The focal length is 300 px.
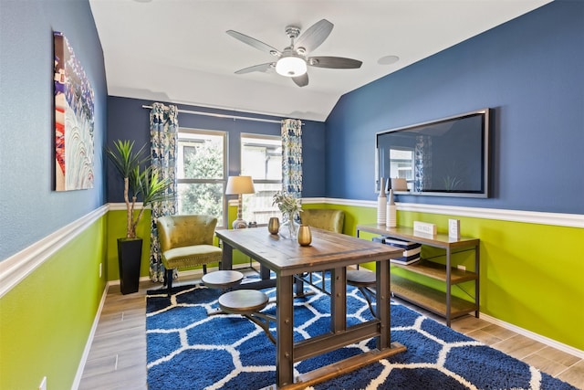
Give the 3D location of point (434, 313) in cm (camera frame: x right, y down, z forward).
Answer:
(139, 115, 290)

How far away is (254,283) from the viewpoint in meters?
3.08

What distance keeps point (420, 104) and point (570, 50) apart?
4.50ft

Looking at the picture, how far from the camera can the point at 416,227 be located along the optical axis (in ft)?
10.5

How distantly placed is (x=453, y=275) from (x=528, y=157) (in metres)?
1.21

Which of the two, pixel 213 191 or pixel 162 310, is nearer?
pixel 162 310

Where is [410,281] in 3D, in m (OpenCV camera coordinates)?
(1.40, 1.03, 3.52)

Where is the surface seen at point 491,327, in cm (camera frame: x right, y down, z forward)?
(180, 119, 268)

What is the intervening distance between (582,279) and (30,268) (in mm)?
3318

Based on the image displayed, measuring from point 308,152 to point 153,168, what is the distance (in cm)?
248

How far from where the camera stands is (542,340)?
2.43 m

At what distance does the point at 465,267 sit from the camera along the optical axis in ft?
9.90

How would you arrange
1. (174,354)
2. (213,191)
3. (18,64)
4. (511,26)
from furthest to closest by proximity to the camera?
(213,191), (511,26), (174,354), (18,64)

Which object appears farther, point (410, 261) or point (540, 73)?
point (410, 261)

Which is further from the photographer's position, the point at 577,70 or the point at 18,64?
the point at 577,70

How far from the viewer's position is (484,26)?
2.74 m

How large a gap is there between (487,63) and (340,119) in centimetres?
230

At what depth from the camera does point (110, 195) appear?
3742 millimetres

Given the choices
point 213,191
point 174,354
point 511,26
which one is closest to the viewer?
point 174,354

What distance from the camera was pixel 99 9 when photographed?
2.46 m

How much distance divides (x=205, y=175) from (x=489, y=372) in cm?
383

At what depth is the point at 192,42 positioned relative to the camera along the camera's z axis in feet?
9.98

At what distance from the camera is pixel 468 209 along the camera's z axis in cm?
297
